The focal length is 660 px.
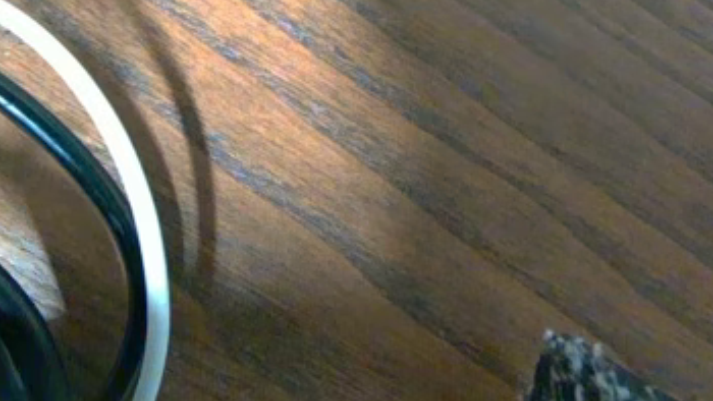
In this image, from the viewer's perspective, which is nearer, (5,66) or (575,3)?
(5,66)

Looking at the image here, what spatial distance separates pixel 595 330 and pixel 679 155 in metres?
0.034

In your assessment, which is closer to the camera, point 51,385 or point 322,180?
point 51,385

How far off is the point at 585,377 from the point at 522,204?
0.109ft

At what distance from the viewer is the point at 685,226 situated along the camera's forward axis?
0.390 ft

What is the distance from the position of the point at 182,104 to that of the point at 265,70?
0.015 m

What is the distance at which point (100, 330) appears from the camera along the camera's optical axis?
9.8cm

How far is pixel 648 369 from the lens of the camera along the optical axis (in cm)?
11.4

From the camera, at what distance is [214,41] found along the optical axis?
107 mm

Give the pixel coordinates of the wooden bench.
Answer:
[538, 58]

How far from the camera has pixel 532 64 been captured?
4.63 inches

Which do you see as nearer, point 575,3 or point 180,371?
point 180,371

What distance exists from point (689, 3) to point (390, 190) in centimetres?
6.5

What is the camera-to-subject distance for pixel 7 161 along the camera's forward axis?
0.098m

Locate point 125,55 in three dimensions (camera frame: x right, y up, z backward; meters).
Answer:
(-0.038, 0.024, -0.104)

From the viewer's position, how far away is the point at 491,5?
0.118m

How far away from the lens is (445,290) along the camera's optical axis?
0.359 ft

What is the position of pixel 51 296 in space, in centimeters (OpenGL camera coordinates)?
(-4.7, -1.5, -9.7)
